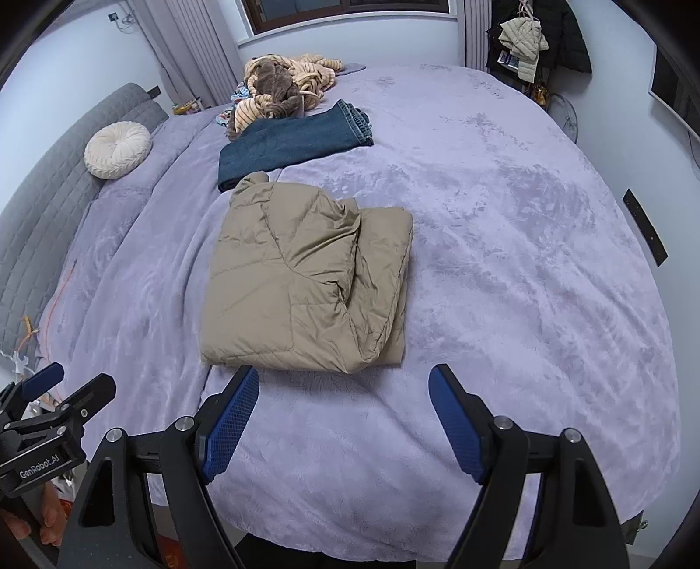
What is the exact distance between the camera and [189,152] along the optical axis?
0.76m

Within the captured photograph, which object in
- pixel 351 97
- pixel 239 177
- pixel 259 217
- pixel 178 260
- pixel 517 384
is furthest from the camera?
pixel 351 97

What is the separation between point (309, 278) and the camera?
317mm

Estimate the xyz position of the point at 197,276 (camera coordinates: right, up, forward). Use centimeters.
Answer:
(-28.9, 4.6, 48.1)

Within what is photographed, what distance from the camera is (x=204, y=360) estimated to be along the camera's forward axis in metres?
0.35

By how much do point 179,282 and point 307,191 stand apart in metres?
0.32

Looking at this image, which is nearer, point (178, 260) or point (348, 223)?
point (348, 223)

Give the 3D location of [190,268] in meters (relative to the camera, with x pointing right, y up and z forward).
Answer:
(-0.312, 0.064, 0.488)

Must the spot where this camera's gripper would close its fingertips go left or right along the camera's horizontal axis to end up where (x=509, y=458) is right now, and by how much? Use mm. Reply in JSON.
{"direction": "right", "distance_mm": 47}

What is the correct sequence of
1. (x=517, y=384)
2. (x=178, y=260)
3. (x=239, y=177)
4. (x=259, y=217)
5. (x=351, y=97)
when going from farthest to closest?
(x=351, y=97), (x=239, y=177), (x=178, y=260), (x=259, y=217), (x=517, y=384)

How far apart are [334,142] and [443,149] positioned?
0.904 feet

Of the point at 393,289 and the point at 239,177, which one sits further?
the point at 239,177

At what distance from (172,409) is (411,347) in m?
0.39

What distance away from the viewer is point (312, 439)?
1.038ft

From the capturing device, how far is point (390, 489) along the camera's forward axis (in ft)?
0.86

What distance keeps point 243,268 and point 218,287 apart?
47 mm

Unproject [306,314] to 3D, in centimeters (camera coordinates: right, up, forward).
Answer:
(-4.1, -1.6, 30.1)

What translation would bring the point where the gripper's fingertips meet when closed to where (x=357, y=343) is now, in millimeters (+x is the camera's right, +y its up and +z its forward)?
(14, -8, 142)

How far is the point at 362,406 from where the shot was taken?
12.97 inches

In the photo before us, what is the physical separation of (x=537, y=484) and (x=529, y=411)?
0.11m

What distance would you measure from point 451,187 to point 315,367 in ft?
1.44

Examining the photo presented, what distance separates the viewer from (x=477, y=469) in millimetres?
61

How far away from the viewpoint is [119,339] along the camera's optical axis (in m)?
0.44

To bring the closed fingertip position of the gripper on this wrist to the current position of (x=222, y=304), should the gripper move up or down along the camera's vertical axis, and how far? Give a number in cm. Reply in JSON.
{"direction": "up", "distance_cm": 3.0}

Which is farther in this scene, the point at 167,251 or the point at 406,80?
the point at 406,80

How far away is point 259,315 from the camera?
1.003 ft

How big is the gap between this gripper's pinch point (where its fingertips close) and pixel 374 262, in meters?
0.22
